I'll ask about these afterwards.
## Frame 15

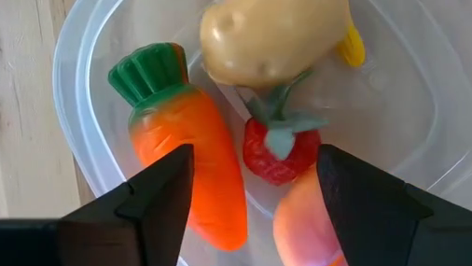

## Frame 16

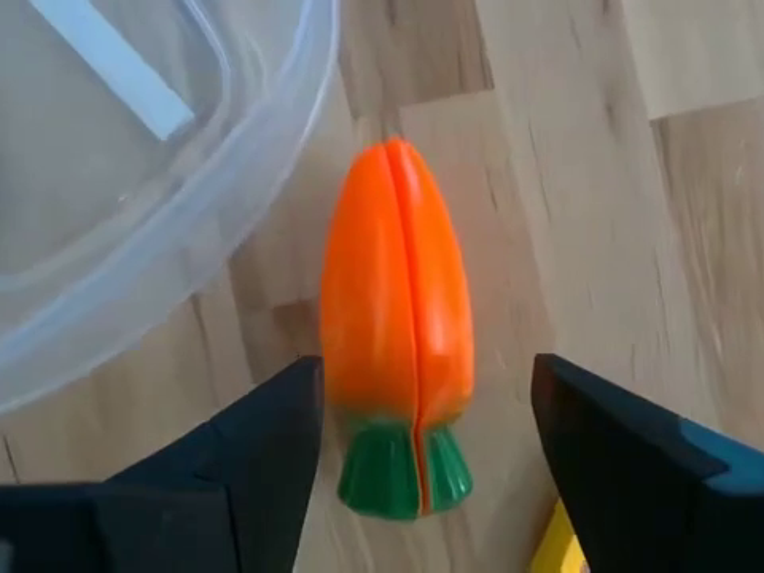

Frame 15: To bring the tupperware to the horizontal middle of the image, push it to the left.
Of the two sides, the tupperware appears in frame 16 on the left.
